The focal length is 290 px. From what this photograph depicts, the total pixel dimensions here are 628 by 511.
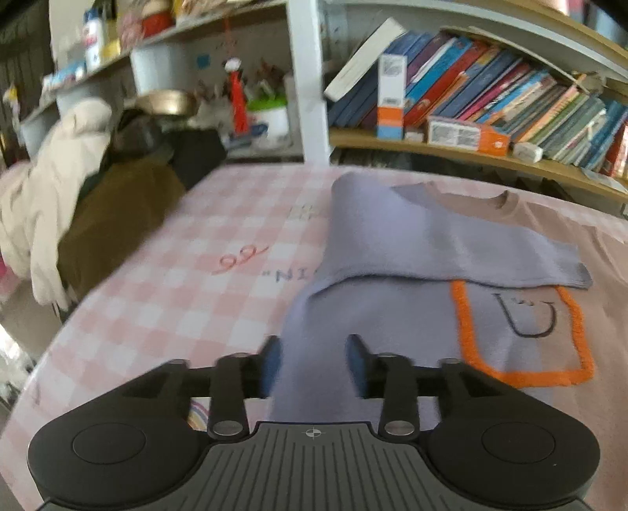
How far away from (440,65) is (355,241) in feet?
1.266

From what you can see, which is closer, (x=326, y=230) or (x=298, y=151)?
(x=326, y=230)

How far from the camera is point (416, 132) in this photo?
0.430m

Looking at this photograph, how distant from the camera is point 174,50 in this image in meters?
0.540

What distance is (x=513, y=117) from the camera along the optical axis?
0.398m

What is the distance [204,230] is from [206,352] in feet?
0.599

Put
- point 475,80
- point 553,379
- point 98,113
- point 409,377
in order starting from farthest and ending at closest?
point 98,113
point 475,80
point 553,379
point 409,377

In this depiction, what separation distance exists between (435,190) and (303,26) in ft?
1.016

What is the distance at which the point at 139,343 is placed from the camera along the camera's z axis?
0.220 m

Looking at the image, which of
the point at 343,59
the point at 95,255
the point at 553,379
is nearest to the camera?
the point at 553,379

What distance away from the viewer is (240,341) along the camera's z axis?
22.0 centimetres

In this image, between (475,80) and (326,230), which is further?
(475,80)

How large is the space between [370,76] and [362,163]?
166 mm

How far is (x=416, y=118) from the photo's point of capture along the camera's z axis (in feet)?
1.468

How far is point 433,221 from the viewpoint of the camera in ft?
0.978

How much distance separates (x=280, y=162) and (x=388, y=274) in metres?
0.410

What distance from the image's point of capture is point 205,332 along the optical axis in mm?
228

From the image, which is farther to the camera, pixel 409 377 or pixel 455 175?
pixel 455 175

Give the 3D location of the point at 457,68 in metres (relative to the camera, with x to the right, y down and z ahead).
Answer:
(0.245, -0.346, 0.369)

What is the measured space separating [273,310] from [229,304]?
0.136 feet

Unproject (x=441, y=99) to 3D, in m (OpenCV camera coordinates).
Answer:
(0.222, -0.300, 0.414)

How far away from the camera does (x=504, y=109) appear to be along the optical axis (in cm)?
38.7

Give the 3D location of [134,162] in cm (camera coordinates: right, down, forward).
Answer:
(-27.8, -16.8, 36.8)
